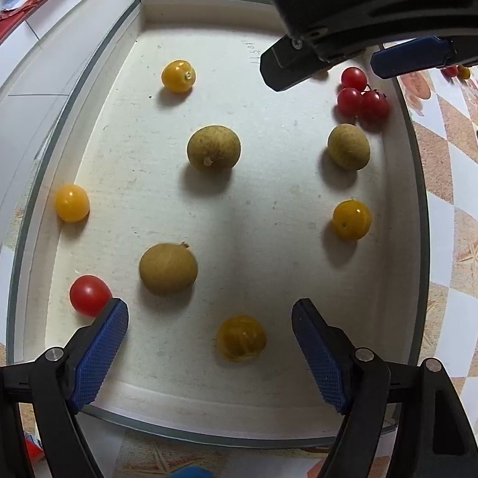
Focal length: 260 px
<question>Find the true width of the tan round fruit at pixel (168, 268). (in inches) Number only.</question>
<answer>1.1</answer>
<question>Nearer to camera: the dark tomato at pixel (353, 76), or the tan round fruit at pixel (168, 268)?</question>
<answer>tan round fruit</answer>
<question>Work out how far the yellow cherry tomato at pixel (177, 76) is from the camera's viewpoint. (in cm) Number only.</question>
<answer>14.0</answer>
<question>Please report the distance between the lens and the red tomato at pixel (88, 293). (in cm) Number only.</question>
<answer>11.4</answer>
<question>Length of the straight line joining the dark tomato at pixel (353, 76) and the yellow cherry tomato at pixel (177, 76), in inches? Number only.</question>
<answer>4.9</answer>
